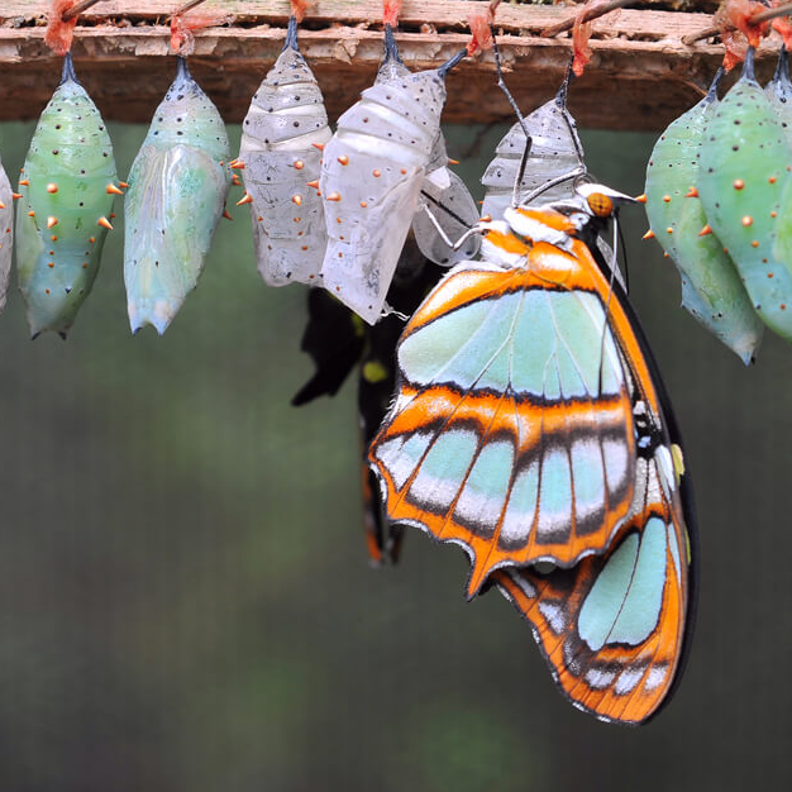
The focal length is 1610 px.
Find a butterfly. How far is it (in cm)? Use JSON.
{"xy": [550, 453], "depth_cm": 14.1}
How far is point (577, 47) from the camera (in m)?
0.147
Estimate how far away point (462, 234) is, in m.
0.157
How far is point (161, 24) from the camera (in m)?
0.149
